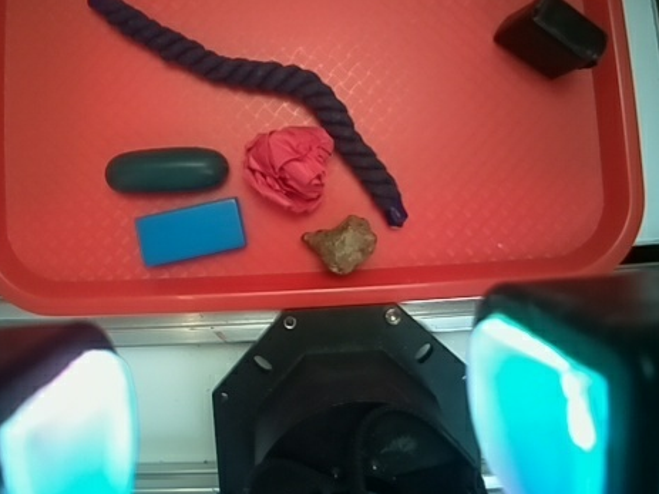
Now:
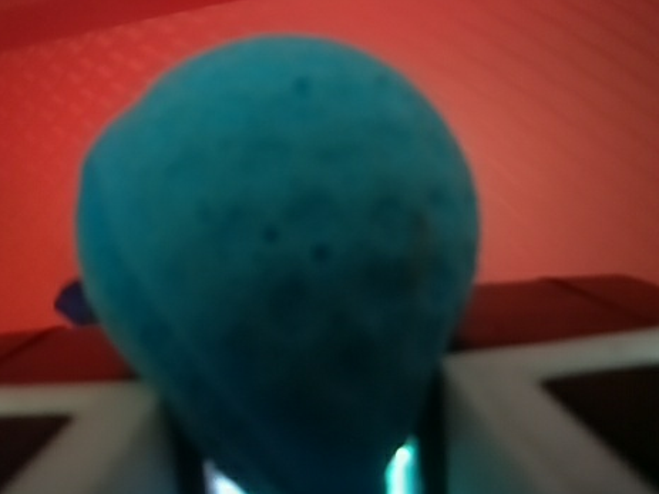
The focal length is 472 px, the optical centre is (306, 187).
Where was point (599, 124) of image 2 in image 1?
out of view
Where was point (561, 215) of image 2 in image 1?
out of view
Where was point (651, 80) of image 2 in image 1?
out of view
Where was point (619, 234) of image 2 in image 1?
out of view
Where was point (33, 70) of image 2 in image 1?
out of view
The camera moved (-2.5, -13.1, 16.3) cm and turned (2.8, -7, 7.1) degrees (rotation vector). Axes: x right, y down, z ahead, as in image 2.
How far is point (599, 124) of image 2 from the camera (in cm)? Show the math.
Same point in image 1: out of view, so can't triangulate
Estimated depth: about 13.5 cm
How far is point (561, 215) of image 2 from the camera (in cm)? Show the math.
Same point in image 1: out of view, so can't triangulate
Estimated depth: about 13.5 cm
